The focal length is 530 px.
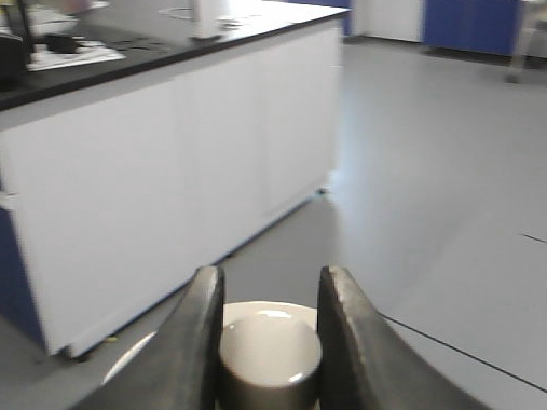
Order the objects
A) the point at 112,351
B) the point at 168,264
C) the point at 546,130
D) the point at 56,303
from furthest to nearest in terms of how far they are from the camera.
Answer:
1. the point at 546,130
2. the point at 168,264
3. the point at 112,351
4. the point at 56,303

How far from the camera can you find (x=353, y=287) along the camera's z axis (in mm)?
112

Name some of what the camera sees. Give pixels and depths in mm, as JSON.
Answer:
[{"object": "white island bench", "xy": [164, 140], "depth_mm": 1469}]

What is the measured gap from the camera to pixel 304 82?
1951 mm

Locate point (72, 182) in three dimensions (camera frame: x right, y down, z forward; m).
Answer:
(-0.483, -0.054, 1.271)

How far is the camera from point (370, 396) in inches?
2.94

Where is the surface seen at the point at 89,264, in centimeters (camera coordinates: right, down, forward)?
(-48.0, 15.5, 138.3)

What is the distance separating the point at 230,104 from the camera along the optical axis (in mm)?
1646

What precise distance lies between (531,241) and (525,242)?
2.4cm

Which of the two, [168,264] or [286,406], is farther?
[168,264]

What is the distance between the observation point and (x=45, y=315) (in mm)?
1331

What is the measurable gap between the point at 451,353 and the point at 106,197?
1023 millimetres

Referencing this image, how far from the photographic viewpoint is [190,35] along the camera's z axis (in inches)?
63.53

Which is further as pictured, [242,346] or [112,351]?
[112,351]

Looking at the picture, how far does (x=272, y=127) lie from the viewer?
186.4 cm

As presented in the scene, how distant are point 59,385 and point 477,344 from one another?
44.39 inches

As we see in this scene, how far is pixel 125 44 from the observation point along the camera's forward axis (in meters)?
1.500

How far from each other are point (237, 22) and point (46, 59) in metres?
0.714
